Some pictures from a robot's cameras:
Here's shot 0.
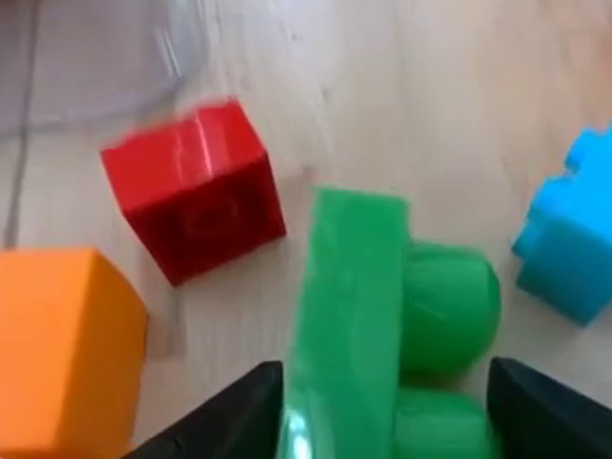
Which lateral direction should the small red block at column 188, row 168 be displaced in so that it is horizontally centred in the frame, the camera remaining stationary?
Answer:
right
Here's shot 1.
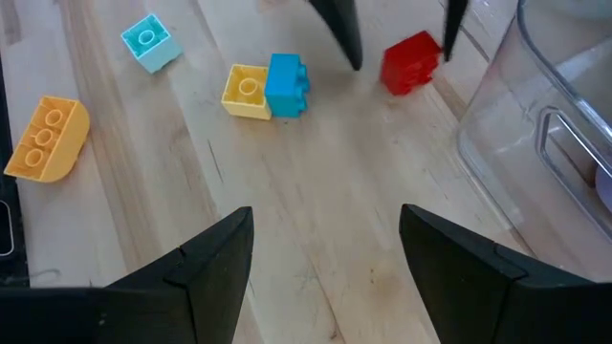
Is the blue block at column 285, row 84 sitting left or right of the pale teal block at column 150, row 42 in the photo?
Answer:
right
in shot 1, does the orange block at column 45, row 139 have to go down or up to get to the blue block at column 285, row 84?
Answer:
up
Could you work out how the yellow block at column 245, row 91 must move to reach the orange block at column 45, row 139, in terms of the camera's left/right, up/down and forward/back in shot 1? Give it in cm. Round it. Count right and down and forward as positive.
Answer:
[-15, +3, +1]
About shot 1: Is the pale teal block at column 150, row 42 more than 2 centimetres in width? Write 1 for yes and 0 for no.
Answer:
1
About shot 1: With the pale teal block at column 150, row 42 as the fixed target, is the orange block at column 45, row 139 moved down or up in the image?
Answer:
up
